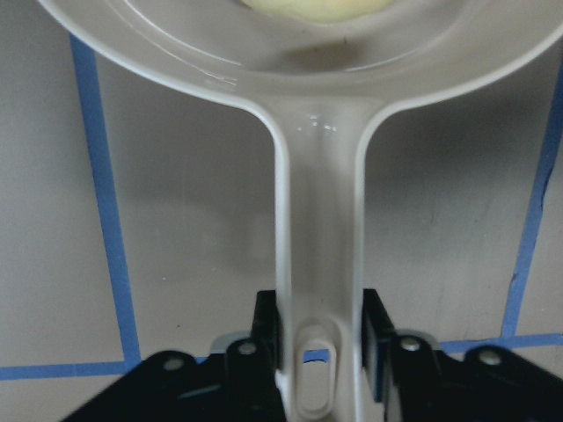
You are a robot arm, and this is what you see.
What depth would a depth sensor at the camera report for the point at <122, 385>, in millimetres? Tell me briefly. Roughly 94mm from the viewpoint.
What depth would a depth sensor at the camera report for the point at <192, 125>, in millimetres? Tell me briefly. Roughly 201mm from the viewpoint.
What depth would a depth sensor at the camera report for the point at <529, 388>, in millimetres? Tell me briefly. Roughly 91mm from the viewpoint.
What depth would a depth sensor at the camera report for the point at <294, 178>, in millimetres? Tell me briefly. Roughly 152mm from the viewpoint.
What depth would a depth sensor at the camera report for the point at <192, 236>, in millimetres? Tell me briefly. Roughly 222mm from the viewpoint.
What depth would a depth sensor at the camera report for the point at <538, 256>, in millimetres? Tell me briefly. Roughly 245mm from the viewpoint.
Give me the range from the camera to the point at <542, 69>. Use millimetres. Answer in a sentence. It's about 206mm away.
